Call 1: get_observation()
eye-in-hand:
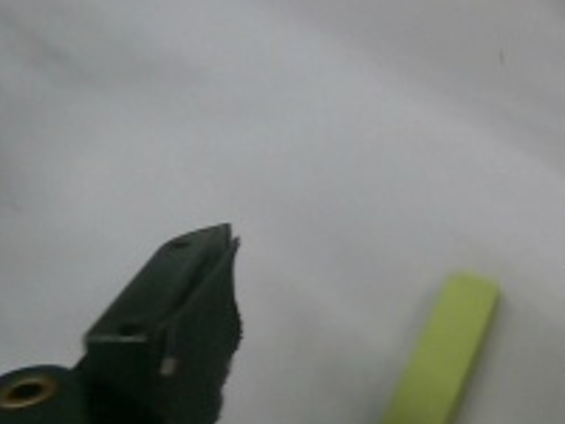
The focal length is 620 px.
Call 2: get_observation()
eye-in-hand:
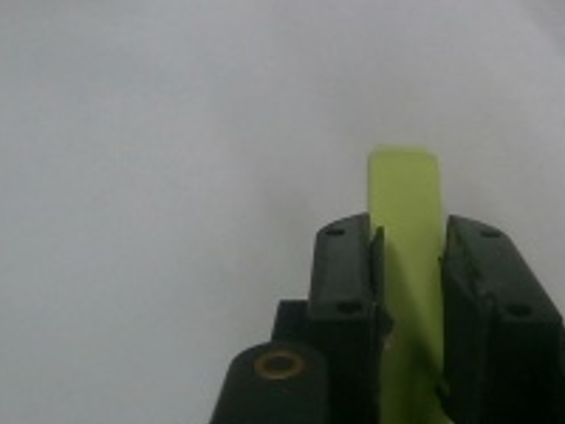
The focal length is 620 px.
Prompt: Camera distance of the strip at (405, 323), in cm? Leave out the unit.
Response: 8.7

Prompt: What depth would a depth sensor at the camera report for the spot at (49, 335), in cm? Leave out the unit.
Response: 14.9

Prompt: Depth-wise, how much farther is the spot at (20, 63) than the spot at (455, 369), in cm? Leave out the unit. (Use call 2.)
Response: 10.0

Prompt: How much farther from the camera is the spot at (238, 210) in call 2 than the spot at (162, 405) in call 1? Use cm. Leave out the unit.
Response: 9.0

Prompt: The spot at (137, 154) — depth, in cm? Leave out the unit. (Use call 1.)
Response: 20.9

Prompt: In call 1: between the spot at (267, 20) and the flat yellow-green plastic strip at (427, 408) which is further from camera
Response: spot at (267, 20)

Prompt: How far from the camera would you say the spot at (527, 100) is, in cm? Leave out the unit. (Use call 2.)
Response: 17.1

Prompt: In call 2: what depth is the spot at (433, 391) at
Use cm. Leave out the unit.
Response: 8.4

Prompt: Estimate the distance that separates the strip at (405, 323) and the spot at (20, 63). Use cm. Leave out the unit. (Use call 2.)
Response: 14.1

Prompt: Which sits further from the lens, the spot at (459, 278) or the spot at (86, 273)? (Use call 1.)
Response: spot at (86, 273)

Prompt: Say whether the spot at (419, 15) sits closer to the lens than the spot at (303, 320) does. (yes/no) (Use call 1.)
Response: no

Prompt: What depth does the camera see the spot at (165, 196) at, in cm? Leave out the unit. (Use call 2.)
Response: 16.2

